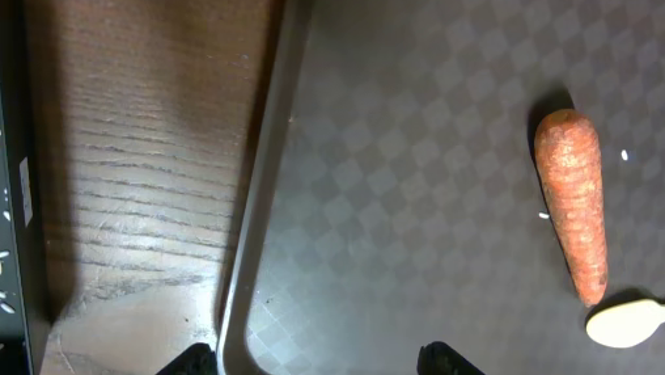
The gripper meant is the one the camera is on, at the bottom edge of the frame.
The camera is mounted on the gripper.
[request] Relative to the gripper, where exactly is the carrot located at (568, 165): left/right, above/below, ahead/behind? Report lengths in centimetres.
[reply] right by 11.7, up by 0.7, forward by 11.3
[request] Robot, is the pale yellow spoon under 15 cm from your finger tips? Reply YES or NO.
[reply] NO.
